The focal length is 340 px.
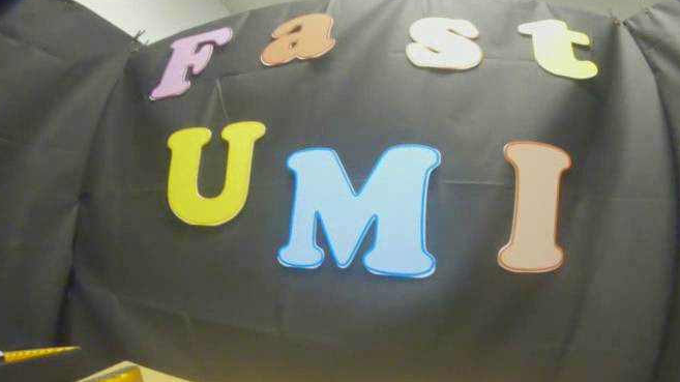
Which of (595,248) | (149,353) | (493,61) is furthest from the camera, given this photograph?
(149,353)

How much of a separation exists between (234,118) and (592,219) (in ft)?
2.989

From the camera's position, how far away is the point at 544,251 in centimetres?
55.2

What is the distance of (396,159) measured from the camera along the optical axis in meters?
0.693

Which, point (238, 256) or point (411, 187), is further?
point (238, 256)

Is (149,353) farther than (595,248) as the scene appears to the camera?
Yes

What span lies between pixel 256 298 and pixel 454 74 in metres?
0.768

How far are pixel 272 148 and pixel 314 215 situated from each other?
231 millimetres

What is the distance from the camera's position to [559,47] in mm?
677

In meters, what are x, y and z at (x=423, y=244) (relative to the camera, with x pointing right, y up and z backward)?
(0.163, -0.117, -0.630)

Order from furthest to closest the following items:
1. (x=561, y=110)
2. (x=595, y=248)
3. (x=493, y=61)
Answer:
(x=493, y=61) > (x=561, y=110) > (x=595, y=248)

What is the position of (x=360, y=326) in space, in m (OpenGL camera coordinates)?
(0.039, -0.322, -0.651)

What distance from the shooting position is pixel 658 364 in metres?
0.392

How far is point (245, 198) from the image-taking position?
0.814m

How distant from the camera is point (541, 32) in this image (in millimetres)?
699

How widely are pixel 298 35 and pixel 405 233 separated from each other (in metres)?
0.722

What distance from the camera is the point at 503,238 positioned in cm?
58.7

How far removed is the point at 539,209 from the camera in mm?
571

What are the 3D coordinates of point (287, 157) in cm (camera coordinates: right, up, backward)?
(-12.8, 9.4, -80.4)

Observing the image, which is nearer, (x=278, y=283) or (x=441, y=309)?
(x=441, y=309)

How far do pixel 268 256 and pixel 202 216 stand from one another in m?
0.237

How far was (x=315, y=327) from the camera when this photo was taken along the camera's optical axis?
2.250 ft

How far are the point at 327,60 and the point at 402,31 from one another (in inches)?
8.40
